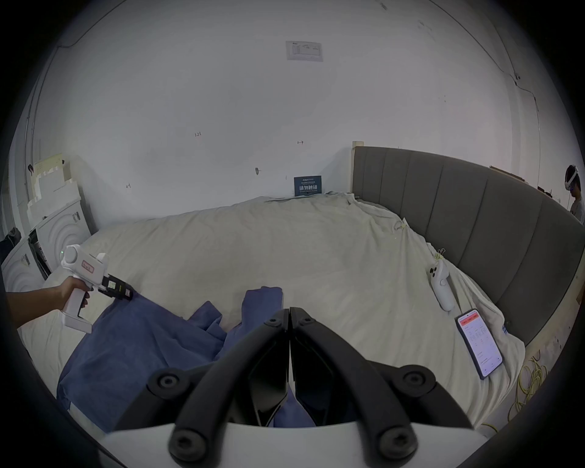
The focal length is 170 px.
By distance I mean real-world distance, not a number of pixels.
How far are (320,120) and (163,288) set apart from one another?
1.109 metres

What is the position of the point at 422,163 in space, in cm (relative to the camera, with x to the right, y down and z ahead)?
(42.1, -23.2, 43.3)

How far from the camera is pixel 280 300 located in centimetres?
32.1

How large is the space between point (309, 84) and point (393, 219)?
35.35 inches

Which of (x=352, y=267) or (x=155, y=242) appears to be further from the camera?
(x=155, y=242)

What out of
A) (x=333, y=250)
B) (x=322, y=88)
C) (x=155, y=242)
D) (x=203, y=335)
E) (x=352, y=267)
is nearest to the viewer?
(x=203, y=335)

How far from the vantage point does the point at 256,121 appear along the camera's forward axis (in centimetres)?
84.5

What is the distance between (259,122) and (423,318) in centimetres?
110.3

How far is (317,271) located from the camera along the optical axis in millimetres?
416

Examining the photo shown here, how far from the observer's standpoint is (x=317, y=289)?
0.368 m

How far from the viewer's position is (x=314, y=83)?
769 millimetres

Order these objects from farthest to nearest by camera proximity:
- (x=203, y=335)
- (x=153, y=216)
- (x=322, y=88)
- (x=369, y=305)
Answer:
(x=153, y=216) → (x=322, y=88) → (x=369, y=305) → (x=203, y=335)

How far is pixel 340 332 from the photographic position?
274 mm

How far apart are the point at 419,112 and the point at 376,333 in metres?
1.533

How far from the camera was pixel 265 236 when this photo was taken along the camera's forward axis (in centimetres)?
58.6

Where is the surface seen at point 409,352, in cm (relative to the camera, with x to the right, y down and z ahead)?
(20.3, 20.6, 21.0)

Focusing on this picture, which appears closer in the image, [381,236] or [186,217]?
[381,236]

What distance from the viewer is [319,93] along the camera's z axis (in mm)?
807

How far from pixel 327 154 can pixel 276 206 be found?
475 millimetres

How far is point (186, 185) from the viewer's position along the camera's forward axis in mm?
933

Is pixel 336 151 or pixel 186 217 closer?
pixel 186 217

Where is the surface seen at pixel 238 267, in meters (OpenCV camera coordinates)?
(-0.146, 0.089, 0.445)

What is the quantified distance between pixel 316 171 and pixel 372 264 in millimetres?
785
